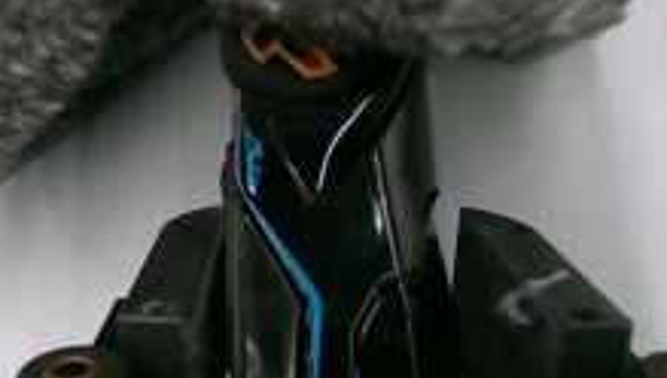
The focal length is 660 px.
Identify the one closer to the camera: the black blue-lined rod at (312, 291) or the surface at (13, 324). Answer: black blue-lined rod at (312, 291)
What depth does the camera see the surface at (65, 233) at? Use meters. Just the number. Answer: 0.142
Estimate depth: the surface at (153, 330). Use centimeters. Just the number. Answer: 6.6
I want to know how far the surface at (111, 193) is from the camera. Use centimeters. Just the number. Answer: 14.6
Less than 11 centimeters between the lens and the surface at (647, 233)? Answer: no
